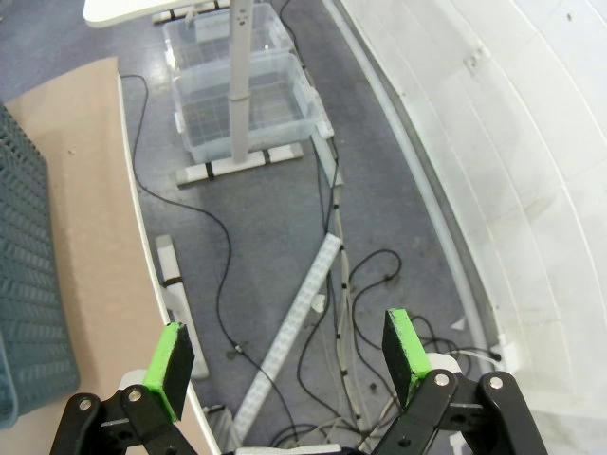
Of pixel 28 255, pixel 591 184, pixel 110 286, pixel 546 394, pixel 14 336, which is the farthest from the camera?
pixel 546 394

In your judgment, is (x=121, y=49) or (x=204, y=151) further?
(x=121, y=49)

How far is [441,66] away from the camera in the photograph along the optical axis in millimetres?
1132

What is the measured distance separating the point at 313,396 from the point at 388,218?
0.750 metres

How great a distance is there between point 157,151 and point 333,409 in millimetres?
1213

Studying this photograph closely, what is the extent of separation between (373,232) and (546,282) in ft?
2.258

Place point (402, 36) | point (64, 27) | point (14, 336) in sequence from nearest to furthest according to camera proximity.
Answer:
point (14, 336) → point (402, 36) → point (64, 27)

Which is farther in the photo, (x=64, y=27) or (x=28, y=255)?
(x=64, y=27)

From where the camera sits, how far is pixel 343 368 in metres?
1.187

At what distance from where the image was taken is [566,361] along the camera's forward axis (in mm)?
873

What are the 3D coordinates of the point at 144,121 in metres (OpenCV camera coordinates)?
(-0.684, -0.496, 1.326)

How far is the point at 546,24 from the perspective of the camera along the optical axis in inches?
25.02

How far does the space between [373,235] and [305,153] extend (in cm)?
43.3

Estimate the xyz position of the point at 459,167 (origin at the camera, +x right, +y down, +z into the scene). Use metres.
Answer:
(0.613, -0.272, 1.241)

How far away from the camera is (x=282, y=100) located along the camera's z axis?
1.453m

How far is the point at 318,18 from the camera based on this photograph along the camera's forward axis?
5.411 feet

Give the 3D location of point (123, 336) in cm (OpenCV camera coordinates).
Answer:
(-17.5, 9.8, 29.6)

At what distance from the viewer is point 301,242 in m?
1.288

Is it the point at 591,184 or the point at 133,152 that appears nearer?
the point at 591,184

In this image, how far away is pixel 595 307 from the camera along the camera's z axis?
74.4 centimetres

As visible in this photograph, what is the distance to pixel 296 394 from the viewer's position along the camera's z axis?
1140mm

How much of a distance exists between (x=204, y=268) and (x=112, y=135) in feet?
2.964

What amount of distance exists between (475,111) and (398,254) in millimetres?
625
